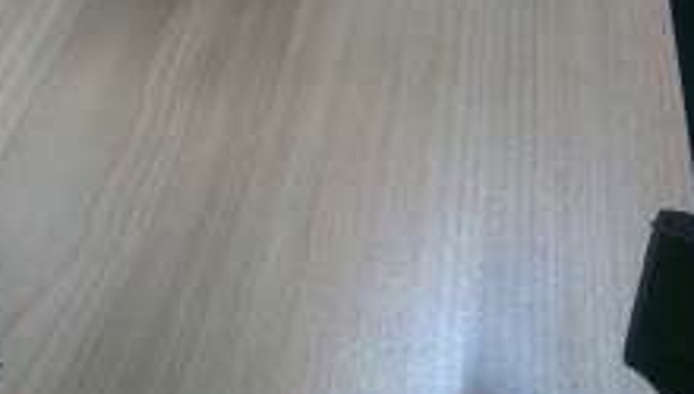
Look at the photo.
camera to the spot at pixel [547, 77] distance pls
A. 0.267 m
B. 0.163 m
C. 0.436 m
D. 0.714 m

B

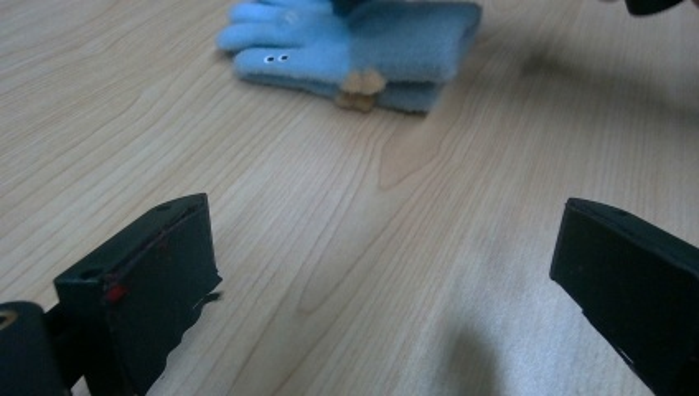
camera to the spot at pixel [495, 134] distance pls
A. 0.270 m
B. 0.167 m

B

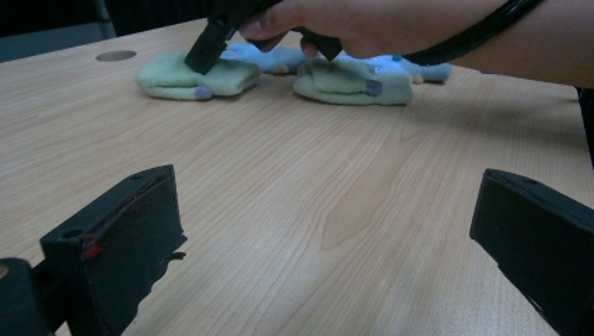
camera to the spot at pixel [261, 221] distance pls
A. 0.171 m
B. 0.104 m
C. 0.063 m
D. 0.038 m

A

